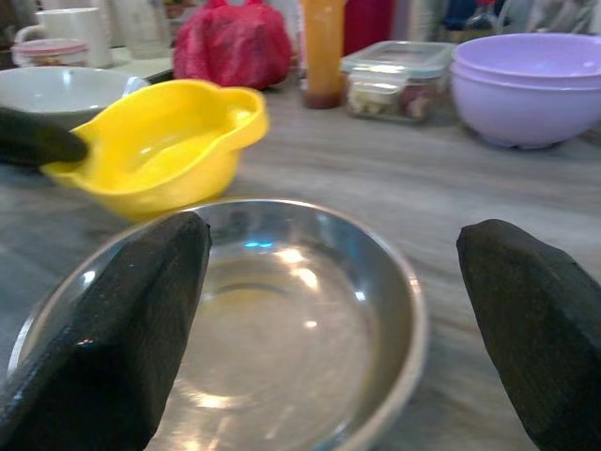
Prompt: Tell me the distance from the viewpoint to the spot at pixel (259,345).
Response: 178 millimeters.

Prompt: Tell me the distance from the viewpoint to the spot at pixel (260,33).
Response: 498 millimeters.

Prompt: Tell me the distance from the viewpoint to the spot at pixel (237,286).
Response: 207 millimeters.

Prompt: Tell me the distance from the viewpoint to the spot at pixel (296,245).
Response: 213 millimeters.

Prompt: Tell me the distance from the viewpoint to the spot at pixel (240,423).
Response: 146 millimeters.

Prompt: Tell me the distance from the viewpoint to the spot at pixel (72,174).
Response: 234 millimeters.

